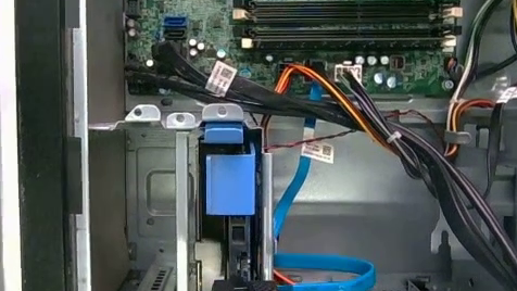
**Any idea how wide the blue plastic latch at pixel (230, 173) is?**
2.2 centimetres.

